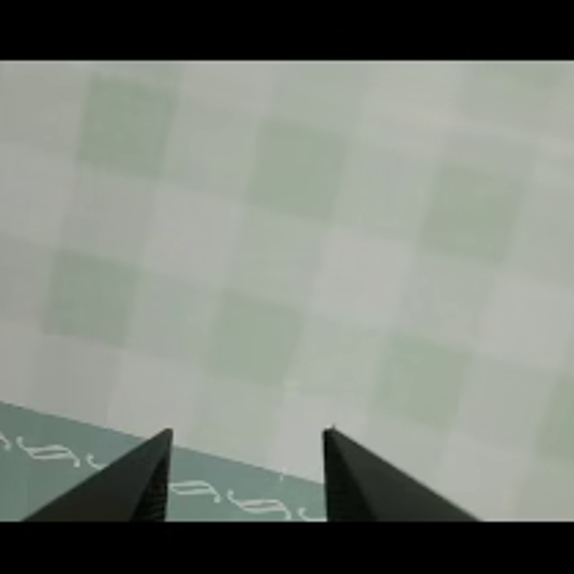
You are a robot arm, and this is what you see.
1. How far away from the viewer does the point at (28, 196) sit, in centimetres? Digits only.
29.2
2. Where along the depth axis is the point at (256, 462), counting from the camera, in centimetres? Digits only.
30.6
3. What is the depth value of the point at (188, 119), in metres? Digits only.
0.290
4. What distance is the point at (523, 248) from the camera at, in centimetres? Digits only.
30.0
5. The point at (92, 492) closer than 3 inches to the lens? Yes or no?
No.
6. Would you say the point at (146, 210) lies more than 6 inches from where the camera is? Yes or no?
Yes.
